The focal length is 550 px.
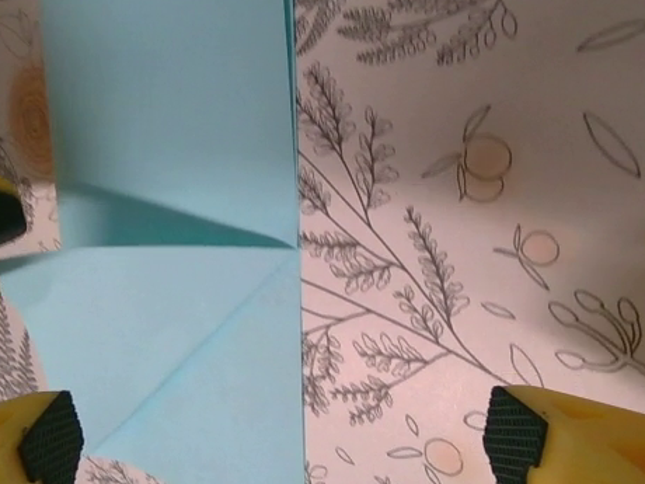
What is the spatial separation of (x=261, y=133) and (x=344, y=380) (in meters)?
0.067

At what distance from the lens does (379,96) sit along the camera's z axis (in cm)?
12.0

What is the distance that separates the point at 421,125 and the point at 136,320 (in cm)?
11.9

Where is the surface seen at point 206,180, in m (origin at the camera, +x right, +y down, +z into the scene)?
(-0.033, -0.018, 0.153)

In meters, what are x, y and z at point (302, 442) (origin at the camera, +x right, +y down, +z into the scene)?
(-0.006, 0.055, 0.155)

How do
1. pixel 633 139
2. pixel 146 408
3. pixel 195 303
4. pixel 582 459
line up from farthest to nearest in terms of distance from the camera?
1. pixel 146 408
2. pixel 195 303
3. pixel 633 139
4. pixel 582 459

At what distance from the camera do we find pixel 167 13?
0.148 metres

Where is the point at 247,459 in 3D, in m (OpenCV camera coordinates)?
(-0.023, 0.066, 0.168)

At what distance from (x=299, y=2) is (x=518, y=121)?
57mm

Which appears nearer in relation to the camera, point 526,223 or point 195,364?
point 526,223

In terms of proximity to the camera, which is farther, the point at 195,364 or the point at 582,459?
the point at 195,364

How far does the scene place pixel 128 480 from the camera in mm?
208

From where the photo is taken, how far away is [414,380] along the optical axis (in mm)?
132

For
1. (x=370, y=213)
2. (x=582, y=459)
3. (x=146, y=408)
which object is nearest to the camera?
(x=582, y=459)

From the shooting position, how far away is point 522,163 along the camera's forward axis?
108 millimetres

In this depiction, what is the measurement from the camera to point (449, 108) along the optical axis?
0.113 m

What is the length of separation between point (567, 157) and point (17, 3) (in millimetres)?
189

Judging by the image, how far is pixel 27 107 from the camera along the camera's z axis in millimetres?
194

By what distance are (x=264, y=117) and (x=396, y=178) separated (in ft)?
0.128

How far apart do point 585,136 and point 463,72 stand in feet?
0.085

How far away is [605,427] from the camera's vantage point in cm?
7.9

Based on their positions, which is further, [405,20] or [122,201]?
[122,201]

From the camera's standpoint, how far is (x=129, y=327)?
18.7 cm
